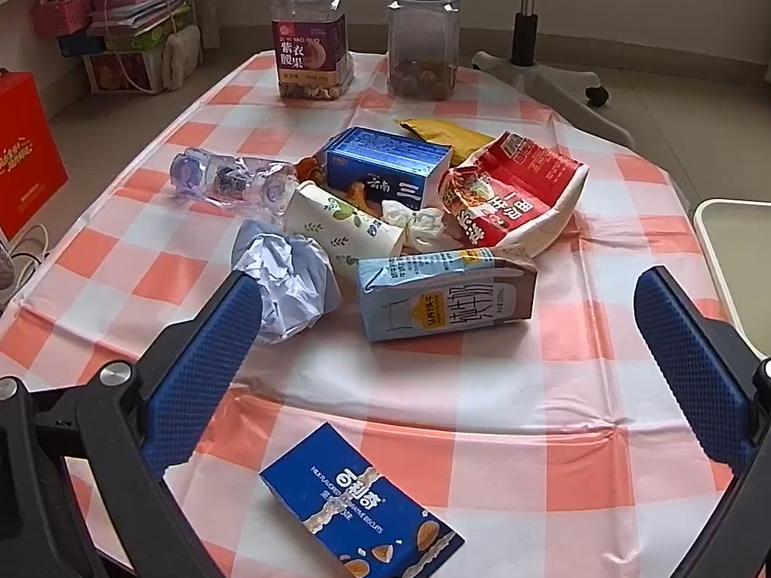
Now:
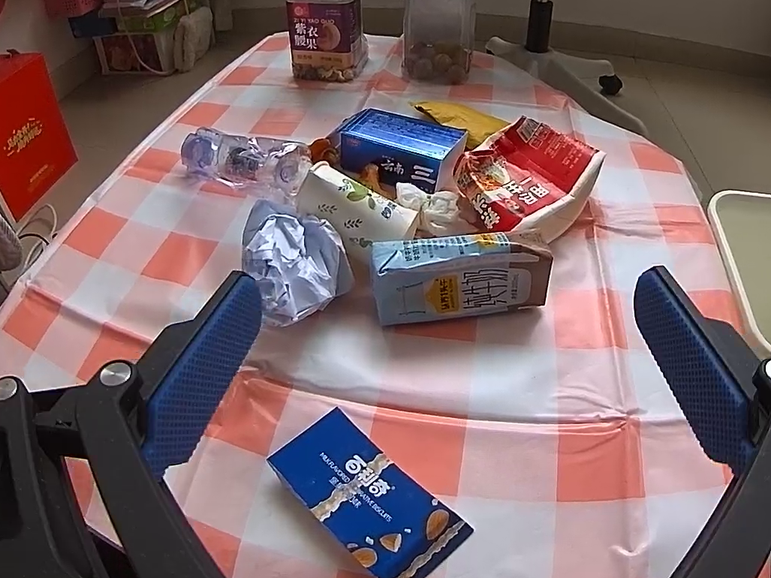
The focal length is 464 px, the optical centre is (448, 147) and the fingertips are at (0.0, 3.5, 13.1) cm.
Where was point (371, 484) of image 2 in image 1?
[362, 496]
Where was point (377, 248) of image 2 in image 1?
[364, 266]
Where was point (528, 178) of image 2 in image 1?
[512, 193]
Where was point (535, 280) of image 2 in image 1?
[520, 294]
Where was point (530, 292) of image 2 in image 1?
[515, 306]
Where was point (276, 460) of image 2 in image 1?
[268, 475]
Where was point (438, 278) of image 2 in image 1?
[424, 294]
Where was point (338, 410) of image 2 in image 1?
[328, 425]
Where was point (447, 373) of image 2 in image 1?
[434, 387]
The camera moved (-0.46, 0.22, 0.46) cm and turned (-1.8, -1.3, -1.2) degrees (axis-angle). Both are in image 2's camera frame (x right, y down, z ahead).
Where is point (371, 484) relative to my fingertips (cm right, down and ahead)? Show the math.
Same point in image 1: (362, 496)
Lens distortion: too large to triangulate
Estimated depth ≈ 19.2 cm
Right of the camera ≈ -4.0 cm
Down from the camera ≈ 17.5 cm
Offset = (right, down, depth) - fingertips = (-4.0, 17.5, 19.2) - (0.0, 3.5, 13.1) = (-4.0, 14.0, 6.1) cm
Between the fingers? no
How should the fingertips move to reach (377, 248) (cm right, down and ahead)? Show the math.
Same point in image 1: (364, 266)
Lens distortion: small
Corrected for the turn = (364, 266) rotated by (1.8, 1.3, 1.2) degrees = (373, 249)
Parallax in x = 373 - 377 = -4 px, too small to triangulate
Estimated depth ≈ 29.8 cm
Right of the camera ≈ -4.7 cm
Down from the camera ≈ 6.7 cm
Offset = (right, down, depth) - fingertips = (-4.7, 6.7, 29.8) - (0.0, 3.5, 13.1) = (-4.7, 3.2, 16.7) cm
Between the fingers? no
